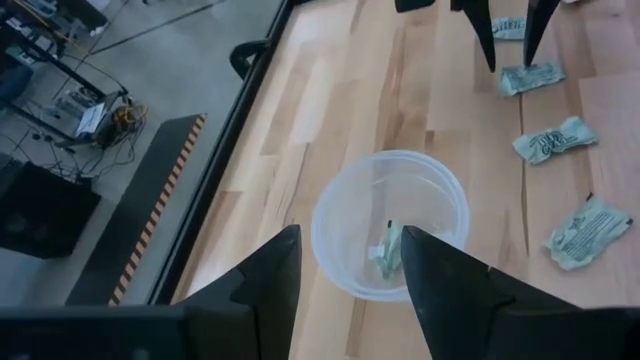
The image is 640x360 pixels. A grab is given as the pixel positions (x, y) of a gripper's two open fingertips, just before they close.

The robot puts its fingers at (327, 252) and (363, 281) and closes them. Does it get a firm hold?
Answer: No

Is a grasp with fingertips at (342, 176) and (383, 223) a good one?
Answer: Yes

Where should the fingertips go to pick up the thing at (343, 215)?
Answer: [[323, 281], [365, 251]]

